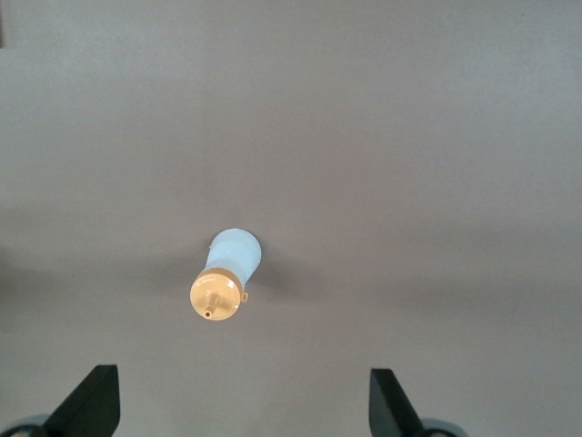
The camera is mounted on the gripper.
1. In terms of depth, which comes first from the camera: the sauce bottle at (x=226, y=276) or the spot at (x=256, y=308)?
The sauce bottle at (x=226, y=276).
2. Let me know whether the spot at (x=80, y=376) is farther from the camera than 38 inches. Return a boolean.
False
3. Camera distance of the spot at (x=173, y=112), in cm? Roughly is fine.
55 centimeters.
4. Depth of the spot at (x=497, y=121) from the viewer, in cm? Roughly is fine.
55 centimeters.
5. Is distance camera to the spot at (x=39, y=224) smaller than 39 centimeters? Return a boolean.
False
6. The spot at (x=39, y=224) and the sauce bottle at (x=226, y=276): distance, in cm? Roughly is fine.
33 centimeters.
